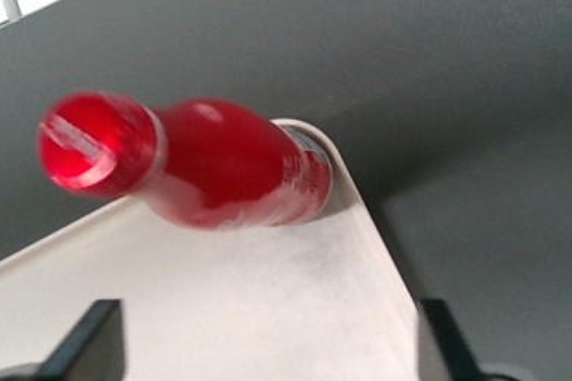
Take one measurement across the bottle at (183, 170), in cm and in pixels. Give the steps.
Physical span ≈ 3.9 cm
Edge pixels: (180, 225), (188, 101)
Apparent span = √((188 - 180)² + (225 - 101)²) = 124 px
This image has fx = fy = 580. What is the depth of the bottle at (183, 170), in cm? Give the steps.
Depth = focal length × physical span / apparent span = 580 × 3.9 / 124 = 18.2 cm
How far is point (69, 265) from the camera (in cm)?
33.5
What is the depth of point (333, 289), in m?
0.313
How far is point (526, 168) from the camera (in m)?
0.303
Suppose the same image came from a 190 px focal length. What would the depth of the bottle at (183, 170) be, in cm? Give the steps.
Depth = focal length × physical span / apparent span = 190 × 3.9 / 124 = 6.0 cm
